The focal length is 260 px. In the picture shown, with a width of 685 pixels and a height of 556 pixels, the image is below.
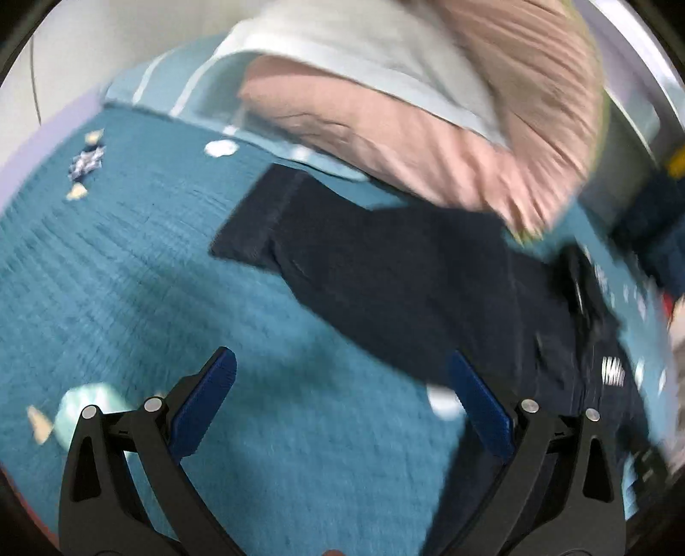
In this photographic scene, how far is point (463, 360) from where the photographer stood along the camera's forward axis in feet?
0.315

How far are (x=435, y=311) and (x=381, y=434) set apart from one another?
11.0 cm

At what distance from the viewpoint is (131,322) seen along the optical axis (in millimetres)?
142

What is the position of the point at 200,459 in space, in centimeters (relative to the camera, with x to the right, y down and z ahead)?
(-8.8, 11.2, 11.4)

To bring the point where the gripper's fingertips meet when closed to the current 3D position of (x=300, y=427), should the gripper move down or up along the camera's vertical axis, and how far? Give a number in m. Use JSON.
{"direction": "down", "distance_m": 0.060}

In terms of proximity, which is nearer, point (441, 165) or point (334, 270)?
point (334, 270)

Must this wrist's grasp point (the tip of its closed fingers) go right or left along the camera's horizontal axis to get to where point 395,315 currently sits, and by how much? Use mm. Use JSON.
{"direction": "right", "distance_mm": 41}

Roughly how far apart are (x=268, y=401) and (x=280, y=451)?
3.3 cm

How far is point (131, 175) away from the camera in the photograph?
0.205 meters

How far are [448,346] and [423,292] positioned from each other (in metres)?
0.051

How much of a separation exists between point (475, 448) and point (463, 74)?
373 millimetres

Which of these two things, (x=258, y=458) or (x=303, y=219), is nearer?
(x=258, y=458)

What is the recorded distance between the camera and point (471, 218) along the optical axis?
0.228 meters

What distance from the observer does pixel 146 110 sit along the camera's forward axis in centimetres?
26.5

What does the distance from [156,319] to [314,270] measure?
12.8cm

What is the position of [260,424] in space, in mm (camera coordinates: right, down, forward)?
(-51, 91, 139)

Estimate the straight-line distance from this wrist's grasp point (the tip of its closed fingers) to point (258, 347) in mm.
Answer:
67

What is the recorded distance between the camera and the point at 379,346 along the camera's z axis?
186 millimetres

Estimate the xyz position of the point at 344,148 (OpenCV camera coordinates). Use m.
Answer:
(0.002, -0.152, 0.283)

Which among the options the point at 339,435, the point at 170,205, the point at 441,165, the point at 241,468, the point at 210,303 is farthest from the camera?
the point at 441,165

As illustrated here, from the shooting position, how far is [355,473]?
135 mm

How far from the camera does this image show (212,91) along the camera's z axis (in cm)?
27.2

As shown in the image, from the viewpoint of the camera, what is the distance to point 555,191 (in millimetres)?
233

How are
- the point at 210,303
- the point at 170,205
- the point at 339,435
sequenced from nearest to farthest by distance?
the point at 339,435 → the point at 210,303 → the point at 170,205

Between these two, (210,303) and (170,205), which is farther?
(170,205)

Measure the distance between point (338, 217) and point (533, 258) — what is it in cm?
29.5

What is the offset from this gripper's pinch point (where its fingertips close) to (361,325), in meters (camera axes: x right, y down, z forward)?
(0.014, 0.000, 0.061)
